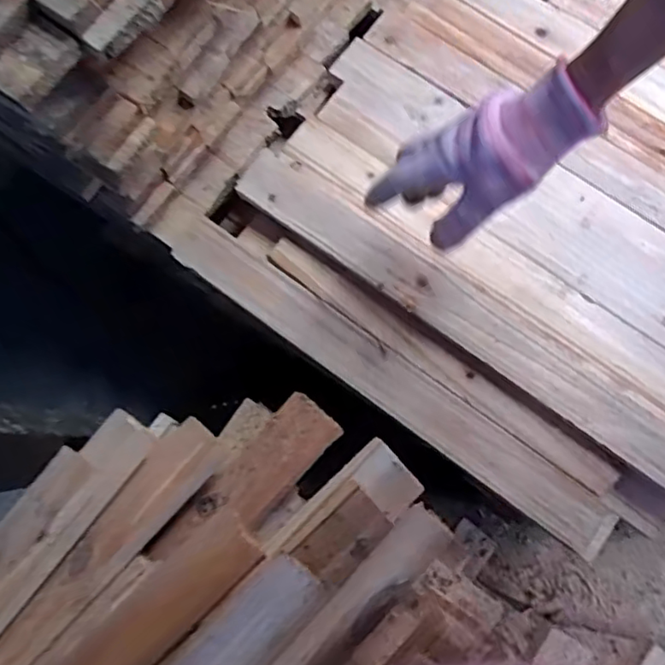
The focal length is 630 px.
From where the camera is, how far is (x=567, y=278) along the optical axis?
0.618 meters

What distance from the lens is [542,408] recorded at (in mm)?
595

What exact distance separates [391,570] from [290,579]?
6.4 cm

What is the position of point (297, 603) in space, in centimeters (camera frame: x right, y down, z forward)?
(-2.1, 16.8, 39.5)

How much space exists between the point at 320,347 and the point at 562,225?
273 millimetres

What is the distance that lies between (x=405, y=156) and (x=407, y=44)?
0.863 feet

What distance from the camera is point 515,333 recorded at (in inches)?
23.64

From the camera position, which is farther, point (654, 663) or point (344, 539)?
point (654, 663)

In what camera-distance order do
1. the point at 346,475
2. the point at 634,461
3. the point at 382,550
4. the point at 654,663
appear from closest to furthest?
the point at 382,550
the point at 346,475
the point at 634,461
the point at 654,663

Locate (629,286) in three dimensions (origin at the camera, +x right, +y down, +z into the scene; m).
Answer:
(0.294, -0.046, 0.613)

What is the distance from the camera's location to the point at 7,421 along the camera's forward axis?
44.5 cm

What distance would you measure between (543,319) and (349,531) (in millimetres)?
303

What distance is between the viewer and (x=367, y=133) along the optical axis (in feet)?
2.164

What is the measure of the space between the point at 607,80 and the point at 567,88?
25 mm

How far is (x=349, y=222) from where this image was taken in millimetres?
633

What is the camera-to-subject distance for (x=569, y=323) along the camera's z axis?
0.609 meters

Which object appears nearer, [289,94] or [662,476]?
[662,476]

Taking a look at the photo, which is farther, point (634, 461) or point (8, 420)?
point (634, 461)

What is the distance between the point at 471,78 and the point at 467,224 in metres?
0.280

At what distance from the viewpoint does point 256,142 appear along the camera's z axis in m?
0.677

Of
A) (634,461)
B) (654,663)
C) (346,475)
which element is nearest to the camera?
(346,475)

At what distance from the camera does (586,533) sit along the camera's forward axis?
0.572m

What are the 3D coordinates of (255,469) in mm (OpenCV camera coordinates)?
(-63, 113, 523)
